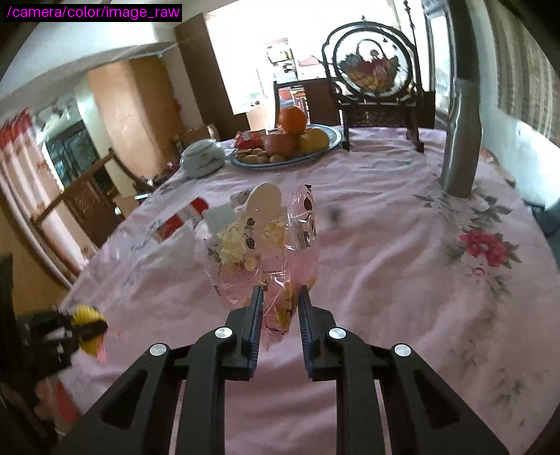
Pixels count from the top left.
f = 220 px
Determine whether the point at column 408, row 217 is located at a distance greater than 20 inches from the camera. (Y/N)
N.
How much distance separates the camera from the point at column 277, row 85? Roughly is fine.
41 inches.
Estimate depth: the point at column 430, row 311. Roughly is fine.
7 inches.
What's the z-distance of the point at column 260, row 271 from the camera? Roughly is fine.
6 inches.
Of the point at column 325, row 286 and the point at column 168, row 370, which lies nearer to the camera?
The point at column 168, row 370.
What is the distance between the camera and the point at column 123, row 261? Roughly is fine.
14 inches.
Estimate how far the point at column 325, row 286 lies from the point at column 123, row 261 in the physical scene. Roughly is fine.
15 inches.
